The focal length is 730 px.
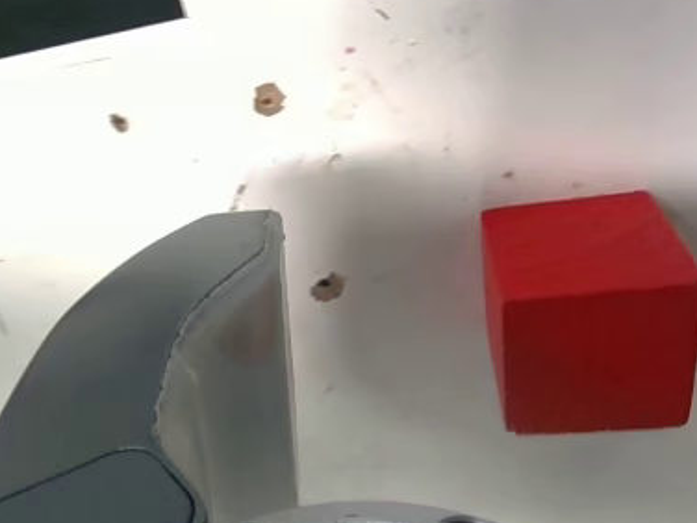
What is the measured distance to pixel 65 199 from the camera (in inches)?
7.40

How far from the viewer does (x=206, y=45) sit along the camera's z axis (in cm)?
16.5

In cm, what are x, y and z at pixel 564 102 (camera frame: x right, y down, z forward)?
(4.8, -3.5, 16.9)

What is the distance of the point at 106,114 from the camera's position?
174 mm

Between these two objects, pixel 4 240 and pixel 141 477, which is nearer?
pixel 141 477

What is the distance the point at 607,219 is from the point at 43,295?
154 millimetres

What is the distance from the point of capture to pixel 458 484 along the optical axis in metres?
0.238

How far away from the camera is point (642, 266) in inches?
5.98

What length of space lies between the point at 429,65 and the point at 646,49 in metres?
0.045

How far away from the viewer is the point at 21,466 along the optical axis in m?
0.072

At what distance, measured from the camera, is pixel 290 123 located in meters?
0.174

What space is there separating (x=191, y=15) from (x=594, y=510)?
0.638ft

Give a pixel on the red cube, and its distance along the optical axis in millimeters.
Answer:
[594,312], 148 millimeters

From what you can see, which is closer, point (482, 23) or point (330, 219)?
point (482, 23)

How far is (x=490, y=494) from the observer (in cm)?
23.9

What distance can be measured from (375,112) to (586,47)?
0.155ft

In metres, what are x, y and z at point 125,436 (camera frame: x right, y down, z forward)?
(-0.024, 0.019, 0.074)

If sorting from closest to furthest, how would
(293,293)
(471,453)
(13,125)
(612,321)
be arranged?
(612,321) < (13,125) < (293,293) < (471,453)
